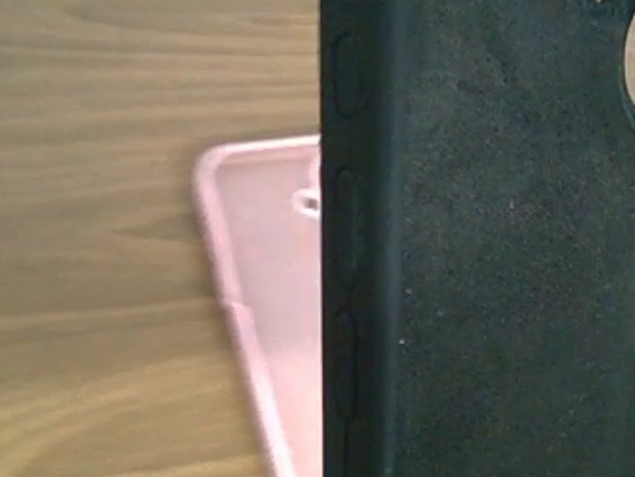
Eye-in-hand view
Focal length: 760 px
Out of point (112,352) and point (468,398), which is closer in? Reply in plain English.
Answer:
Between point (112,352) and point (468,398), the one that comes first in depth is point (468,398).
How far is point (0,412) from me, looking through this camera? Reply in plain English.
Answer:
The camera is separated from point (0,412) by 0.234 metres.
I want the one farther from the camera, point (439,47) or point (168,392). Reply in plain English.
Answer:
For point (439,47) versus point (168,392), the deeper object is point (168,392).
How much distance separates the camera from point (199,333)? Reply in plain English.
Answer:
In this image, the depth of point (199,333) is roughly 0.265 metres.
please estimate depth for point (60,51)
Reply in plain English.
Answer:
Along the camera's viewing axis, point (60,51) is 0.288 metres out.
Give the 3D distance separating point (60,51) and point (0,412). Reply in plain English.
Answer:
The real-world distance between point (60,51) and point (0,412) is approximately 0.134 metres.
